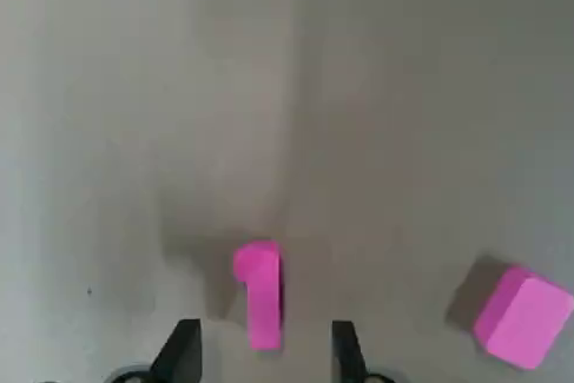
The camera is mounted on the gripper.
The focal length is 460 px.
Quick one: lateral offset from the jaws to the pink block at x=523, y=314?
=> 9.3cm to the right, approximately.
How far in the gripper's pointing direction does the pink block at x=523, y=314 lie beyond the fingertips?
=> That'd be 1.2cm.
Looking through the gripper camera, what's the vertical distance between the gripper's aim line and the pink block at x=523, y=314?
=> Go 0.5cm up.
